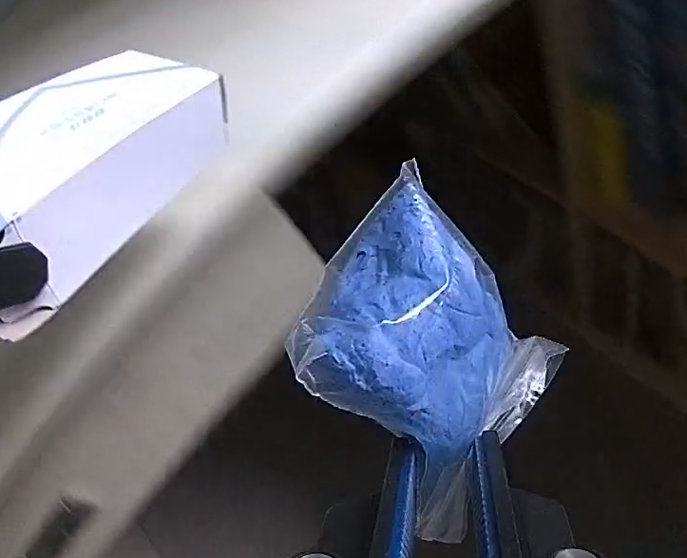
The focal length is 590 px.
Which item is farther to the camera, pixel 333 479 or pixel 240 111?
pixel 333 479

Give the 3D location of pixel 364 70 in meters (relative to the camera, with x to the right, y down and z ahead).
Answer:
(0.008, -0.102, 0.274)

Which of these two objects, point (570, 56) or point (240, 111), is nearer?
point (240, 111)

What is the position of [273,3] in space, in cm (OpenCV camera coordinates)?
(-5.0, -17.5, 34.1)

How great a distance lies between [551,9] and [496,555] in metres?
0.455

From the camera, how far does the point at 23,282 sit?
155 mm

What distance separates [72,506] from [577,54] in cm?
54.4

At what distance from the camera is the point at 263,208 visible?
356 millimetres

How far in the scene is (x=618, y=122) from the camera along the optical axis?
1.654 feet

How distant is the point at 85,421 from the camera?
336mm

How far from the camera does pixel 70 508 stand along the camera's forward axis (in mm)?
359

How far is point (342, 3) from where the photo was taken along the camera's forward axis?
312 millimetres

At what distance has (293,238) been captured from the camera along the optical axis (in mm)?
390

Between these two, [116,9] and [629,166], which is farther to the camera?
[629,166]

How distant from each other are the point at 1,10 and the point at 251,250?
2.092 feet

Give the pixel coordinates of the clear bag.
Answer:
(422, 339)

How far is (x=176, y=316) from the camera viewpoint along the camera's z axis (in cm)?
34.9
